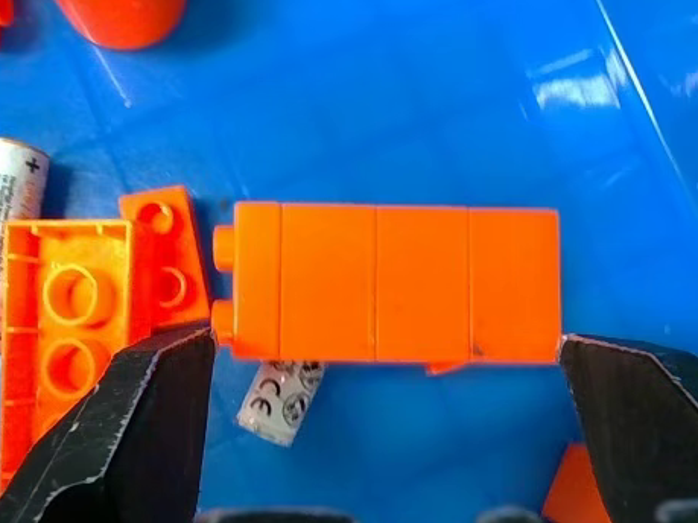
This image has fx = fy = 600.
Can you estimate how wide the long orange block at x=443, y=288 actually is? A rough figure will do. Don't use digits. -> three centimetres
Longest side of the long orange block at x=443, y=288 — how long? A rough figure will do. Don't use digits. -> six centimetres
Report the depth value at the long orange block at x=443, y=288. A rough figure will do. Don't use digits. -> eleven centimetres
